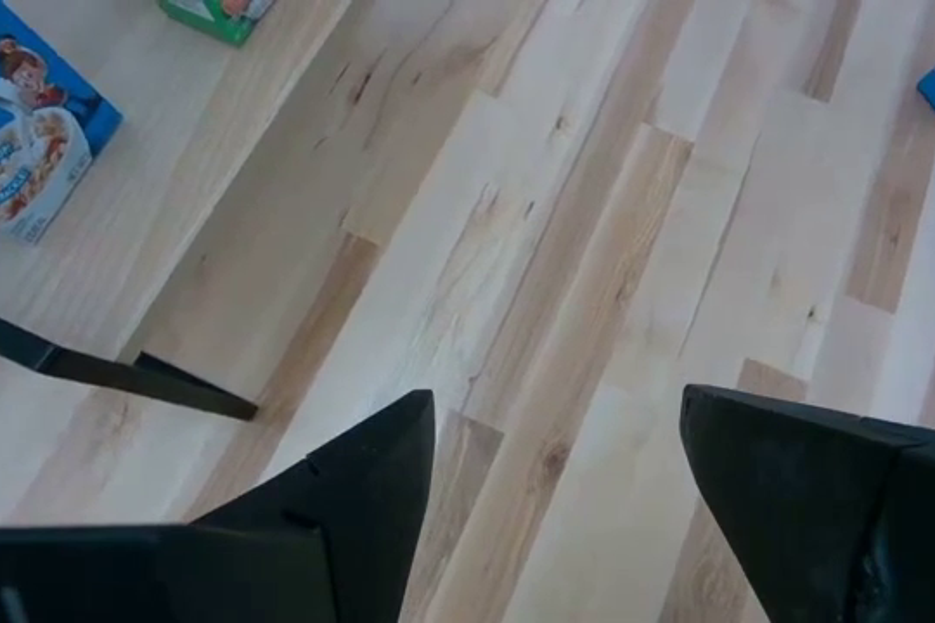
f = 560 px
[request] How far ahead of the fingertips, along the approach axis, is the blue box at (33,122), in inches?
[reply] 5.1 in
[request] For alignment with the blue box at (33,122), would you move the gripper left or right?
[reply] left
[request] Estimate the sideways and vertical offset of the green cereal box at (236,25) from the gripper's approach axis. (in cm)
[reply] left 13.6 cm and up 9.5 cm
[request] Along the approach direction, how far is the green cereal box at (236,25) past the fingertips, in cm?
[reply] 19.2 cm
